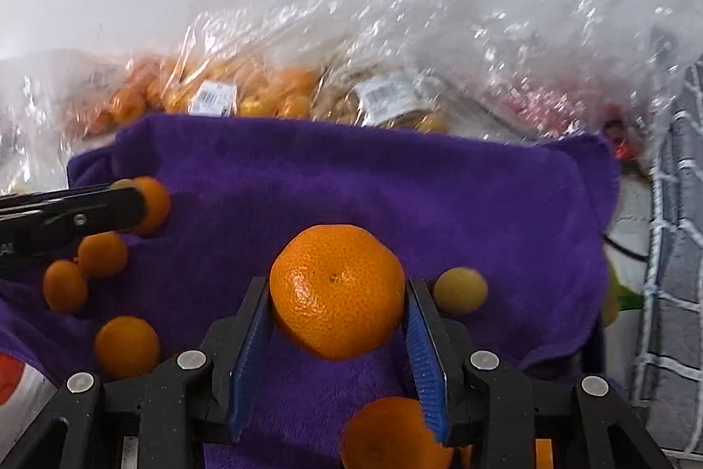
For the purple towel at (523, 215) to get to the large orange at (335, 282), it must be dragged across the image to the left.
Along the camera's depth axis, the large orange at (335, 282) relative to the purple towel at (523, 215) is closer.
